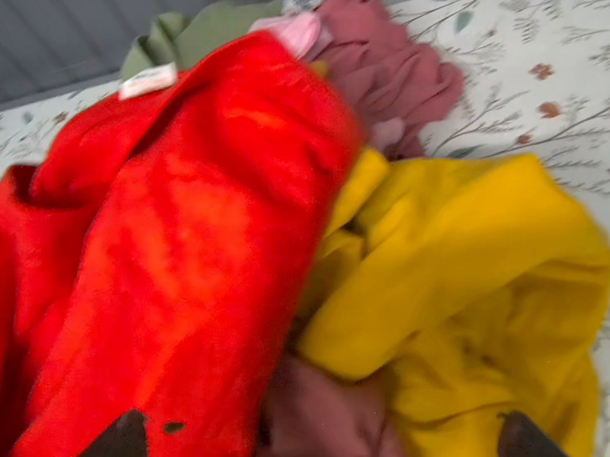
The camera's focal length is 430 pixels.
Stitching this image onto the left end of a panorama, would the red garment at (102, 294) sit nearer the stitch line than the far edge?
no
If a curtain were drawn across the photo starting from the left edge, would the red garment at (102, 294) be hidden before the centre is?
yes
